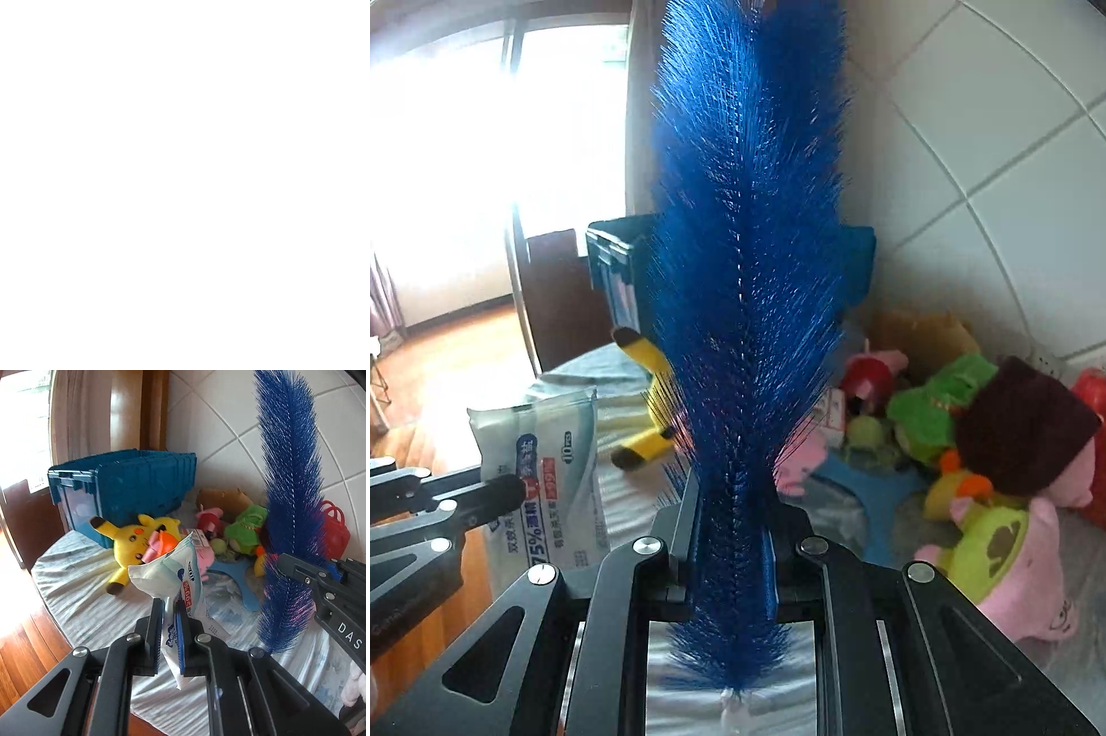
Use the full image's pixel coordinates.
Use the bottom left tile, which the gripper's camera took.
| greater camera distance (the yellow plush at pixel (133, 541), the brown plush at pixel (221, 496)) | brown plush |
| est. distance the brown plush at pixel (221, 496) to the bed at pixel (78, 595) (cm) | 70 |
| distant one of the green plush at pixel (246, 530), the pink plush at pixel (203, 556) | green plush |
